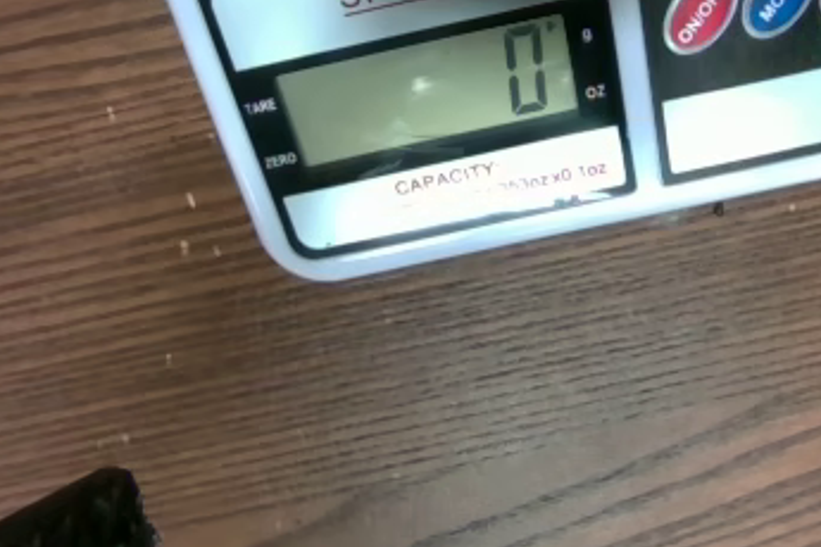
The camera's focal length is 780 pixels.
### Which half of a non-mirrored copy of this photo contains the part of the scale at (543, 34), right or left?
right

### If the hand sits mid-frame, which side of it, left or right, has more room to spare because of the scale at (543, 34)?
left

